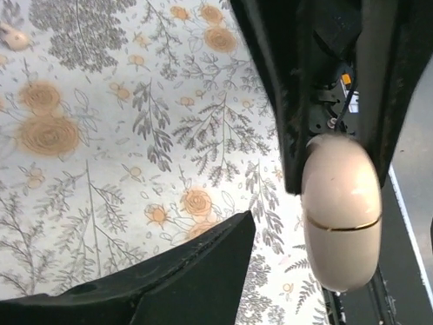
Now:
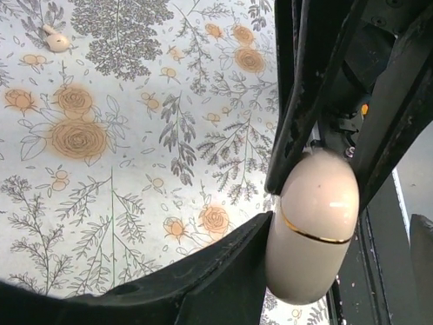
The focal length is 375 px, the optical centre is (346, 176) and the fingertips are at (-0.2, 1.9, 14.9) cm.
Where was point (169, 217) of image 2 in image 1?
[150, 205]
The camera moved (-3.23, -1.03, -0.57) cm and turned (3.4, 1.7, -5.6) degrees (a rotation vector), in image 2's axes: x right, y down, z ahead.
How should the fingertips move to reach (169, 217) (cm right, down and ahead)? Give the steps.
Match in image 1: (150, 205)
Lens distortion: small
Without the rotation = (150, 205) rotated by (-3.4, -1.7, 5.6) degrees = (132, 208)
Parallax in x = 132 - 169 = -37 px
Pixels from centre = 132 - 346 = -214 px
Depth = (focal length * move right - pixels from centre * move ahead) / parallax = (375 * (-3.23) - (-214) * (-0.57)) / (-37) = (-1211.25 - 121.98) / (-37) = -1333.23 / (-37) = 36.0 cm
Right of the camera = (x - centre x) * depth / focal length = (169 - 346) * 36.0 / 375 = -17.0 cm
Down from the camera = (y - centre y) * depth / focal length = (217 - 176) * 36.0 / 375 = 3.9 cm
Offset = (right, down, depth) - fingertips = (-17.0, 3.9, 36.0) - (-0.2, 1.9, 14.9) = (-16.8, 2.0, 21.1) cm
Is that point where the fingertips would close? no
